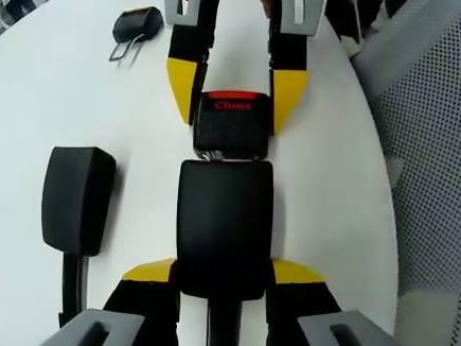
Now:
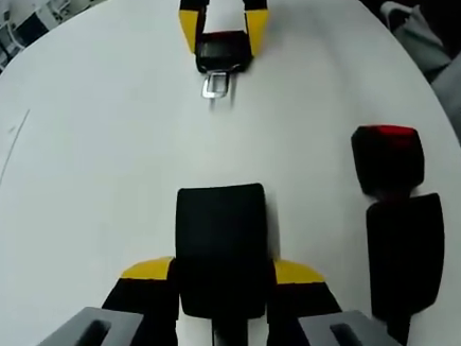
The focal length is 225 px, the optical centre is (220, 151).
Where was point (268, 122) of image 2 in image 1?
[142, 87]
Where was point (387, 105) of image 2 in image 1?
hidden
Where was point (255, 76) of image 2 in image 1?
[149, 49]
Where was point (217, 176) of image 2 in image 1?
[92, 132]
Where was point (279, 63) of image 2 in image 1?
hidden
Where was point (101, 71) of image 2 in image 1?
[48, 51]
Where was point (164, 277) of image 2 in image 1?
on the gripper
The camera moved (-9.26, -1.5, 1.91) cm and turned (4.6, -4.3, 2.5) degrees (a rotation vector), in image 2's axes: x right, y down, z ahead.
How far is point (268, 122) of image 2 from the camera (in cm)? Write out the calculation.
Same point in image 1: (142, 87)
Lens distortion: too large to triangulate
Estimated depth ≈ 16.9 cm
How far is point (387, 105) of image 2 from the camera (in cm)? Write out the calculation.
Same point in image 1: hidden, so can't triangulate
Estimated depth ≈ 15.8 cm
